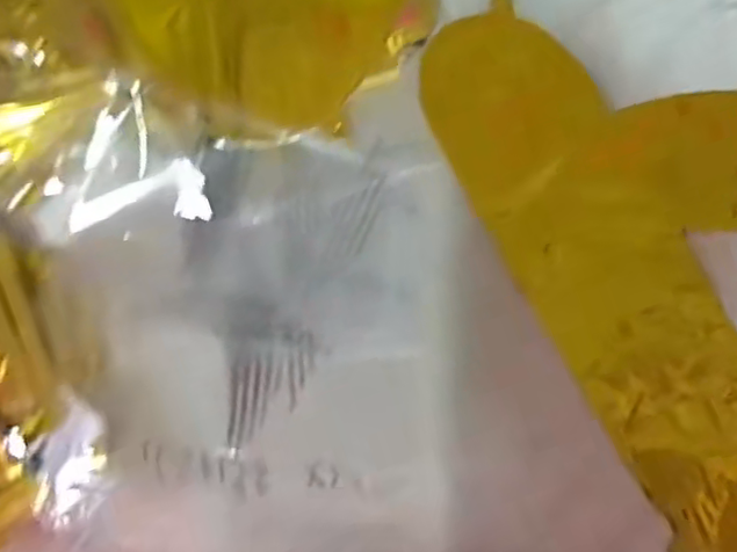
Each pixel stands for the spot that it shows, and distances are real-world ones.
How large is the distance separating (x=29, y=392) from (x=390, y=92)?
260mm

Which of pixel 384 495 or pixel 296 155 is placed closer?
pixel 384 495

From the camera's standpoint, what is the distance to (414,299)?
0.398 meters

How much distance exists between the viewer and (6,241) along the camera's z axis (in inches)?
15.55

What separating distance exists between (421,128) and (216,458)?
0.229 metres

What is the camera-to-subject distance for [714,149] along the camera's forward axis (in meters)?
0.389

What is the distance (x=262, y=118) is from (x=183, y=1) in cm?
8.6

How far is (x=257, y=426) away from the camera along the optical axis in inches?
15.24

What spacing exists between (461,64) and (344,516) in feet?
0.914

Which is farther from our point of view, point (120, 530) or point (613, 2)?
point (613, 2)

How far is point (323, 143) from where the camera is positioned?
41.8 centimetres

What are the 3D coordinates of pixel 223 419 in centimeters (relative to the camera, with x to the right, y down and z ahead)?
(-8.0, 8.1, 38.8)

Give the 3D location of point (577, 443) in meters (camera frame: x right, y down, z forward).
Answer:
(0.119, 0.096, 0.363)

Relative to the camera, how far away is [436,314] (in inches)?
15.50

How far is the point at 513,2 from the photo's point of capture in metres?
0.427

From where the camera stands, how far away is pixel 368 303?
1.317 feet

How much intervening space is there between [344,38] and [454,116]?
0.087 metres

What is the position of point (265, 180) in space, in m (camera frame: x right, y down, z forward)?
(-0.062, -0.059, 0.416)

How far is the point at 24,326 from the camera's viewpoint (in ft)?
1.260

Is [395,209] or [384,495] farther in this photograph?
[395,209]

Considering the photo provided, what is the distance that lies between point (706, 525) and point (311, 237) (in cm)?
28.0
